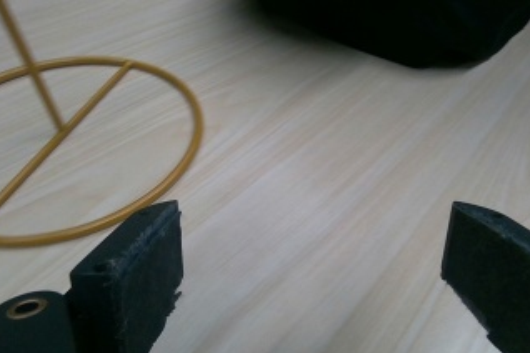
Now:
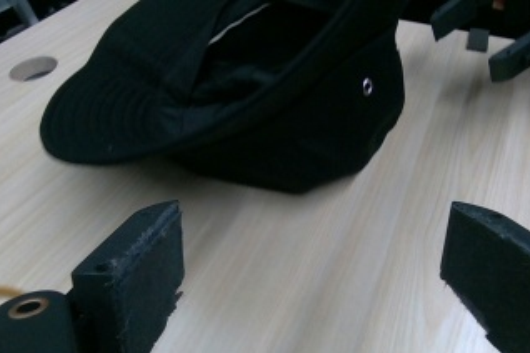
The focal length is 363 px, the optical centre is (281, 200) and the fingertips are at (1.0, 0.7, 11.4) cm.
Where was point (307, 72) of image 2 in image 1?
out of view
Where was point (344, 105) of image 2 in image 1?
out of view
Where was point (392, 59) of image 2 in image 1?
out of view
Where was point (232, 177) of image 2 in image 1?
[353, 41]
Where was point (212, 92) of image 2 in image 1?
out of view
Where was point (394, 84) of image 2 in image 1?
out of view
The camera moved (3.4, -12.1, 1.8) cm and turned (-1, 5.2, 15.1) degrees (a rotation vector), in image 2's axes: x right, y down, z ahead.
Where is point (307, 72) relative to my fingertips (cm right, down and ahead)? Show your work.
Match in image 1: out of view, so can't triangulate
Depth ≈ 18.7 cm
Right of the camera = (x - centre x) × depth / focal length = (307 - 281) × 18.7 / 363 = 1.3 cm
Down from the camera = (y - centre y) × depth / focal length = (72 - 200) × 18.7 / 363 = -6.6 cm
Offset = (right, down, depth) - fingertips = (1.3, -6.6, 18.7) - (1.0, 0.7, 11.4) = (0.3, -7.3, 7.3) cm
Is that point where the fingertips would close? no
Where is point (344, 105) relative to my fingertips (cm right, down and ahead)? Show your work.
Match in image 1: out of view, so can't triangulate
Depth ≈ 22.3 cm
Right of the camera = (x - centre x) × depth / focal length = (344 - 281) × 22.3 / 363 = 3.9 cm
Down from the camera = (y - centre y) × depth / focal length = (105 - 200) × 22.3 / 363 = -5.8 cm
Offset = (right, down, depth) - fingertips = (3.9, -5.8, 22.3) - (1.0, 0.7, 11.4) = (2.9, -6.5, 10.9) cm
Is that point where the fingertips would close? no
